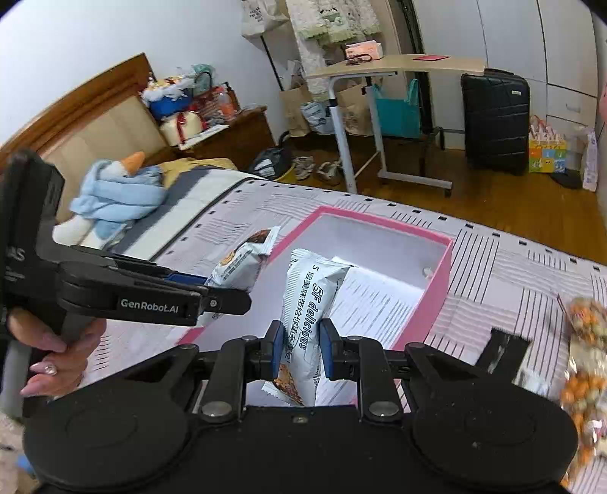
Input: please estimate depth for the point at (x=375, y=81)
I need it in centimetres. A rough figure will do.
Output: I'd say 139 cm.
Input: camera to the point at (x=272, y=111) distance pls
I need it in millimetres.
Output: Looks like 1708 mm.
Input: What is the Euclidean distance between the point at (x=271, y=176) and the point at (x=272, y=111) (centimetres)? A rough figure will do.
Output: Close to 81 cm.
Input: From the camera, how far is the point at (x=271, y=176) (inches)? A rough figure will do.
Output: 47 in.
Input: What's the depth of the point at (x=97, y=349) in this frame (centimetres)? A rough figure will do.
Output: 49 cm.
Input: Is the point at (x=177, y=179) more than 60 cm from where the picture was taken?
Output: Yep.
